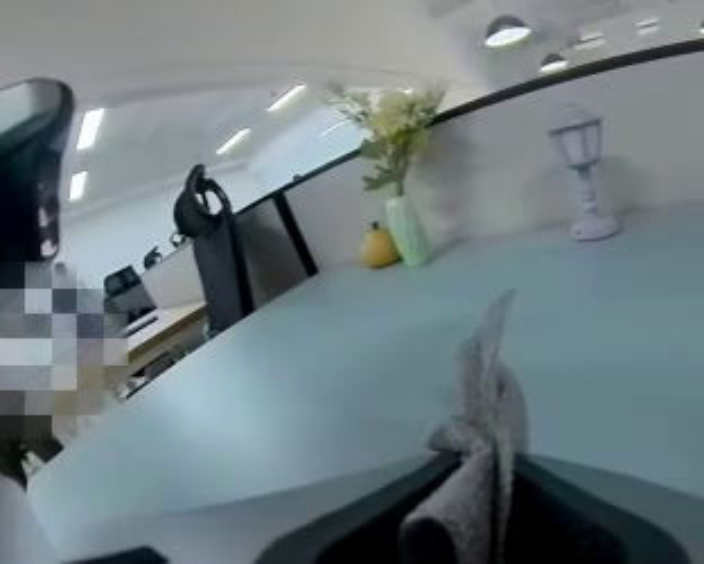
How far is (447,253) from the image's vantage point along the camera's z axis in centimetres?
60.4

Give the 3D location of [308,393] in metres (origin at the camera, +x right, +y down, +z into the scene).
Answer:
(-0.047, 0.111, 0.352)

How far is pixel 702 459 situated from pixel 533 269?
0.319 m

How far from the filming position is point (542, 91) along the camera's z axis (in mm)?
446

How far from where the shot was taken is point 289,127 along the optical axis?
5915mm

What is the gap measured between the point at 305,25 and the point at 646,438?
4088 mm

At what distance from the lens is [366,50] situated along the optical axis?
3.645 metres

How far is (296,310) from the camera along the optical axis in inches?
26.40

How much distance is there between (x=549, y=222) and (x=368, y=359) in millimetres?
413

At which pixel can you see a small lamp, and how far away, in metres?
[590, 183], 0.376 metres

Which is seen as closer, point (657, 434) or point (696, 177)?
point (657, 434)

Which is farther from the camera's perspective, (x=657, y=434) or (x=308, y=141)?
(x=308, y=141)

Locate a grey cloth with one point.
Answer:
(477,486)

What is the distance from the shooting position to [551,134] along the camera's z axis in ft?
1.209

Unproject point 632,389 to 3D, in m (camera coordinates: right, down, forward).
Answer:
(0.166, 0.070, 0.154)

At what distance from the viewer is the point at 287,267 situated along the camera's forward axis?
108.9 cm

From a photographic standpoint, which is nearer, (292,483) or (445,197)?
(292,483)

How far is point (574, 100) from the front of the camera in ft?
1.370

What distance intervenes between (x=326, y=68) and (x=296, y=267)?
3.150m
